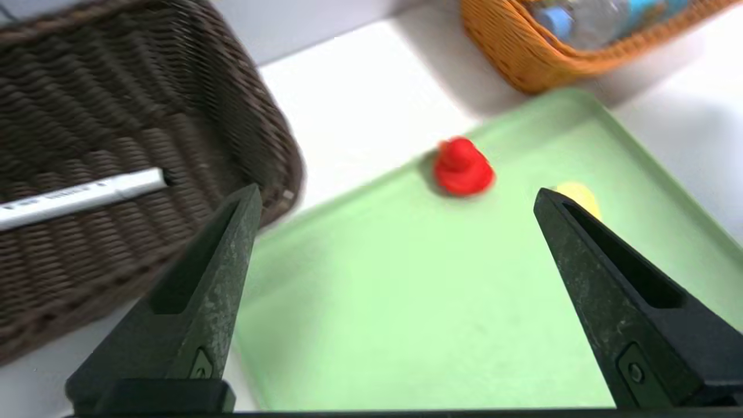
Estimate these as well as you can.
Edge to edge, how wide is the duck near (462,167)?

45 millimetres

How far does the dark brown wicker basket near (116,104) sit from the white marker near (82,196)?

76 millimetres

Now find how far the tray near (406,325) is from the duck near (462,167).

131 millimetres

